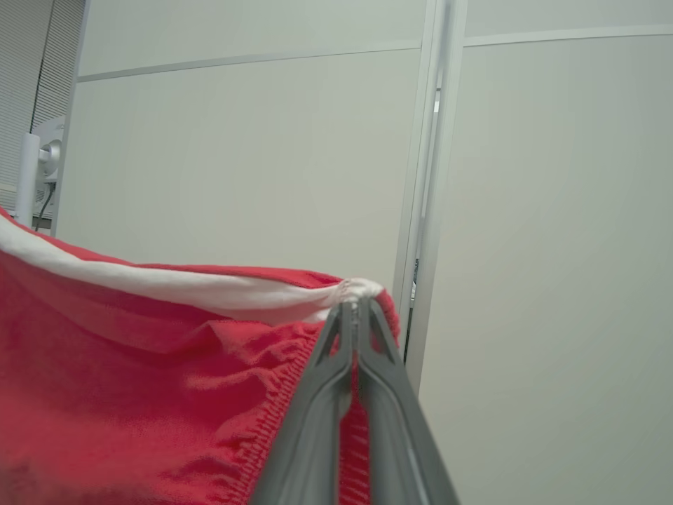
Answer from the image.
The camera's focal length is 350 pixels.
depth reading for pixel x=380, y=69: 71.5 cm
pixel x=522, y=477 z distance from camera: 52.7 cm
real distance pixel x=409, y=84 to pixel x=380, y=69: 7.2 cm
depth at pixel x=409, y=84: 68.9 cm
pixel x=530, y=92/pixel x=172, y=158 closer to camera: Pixel x=530, y=92
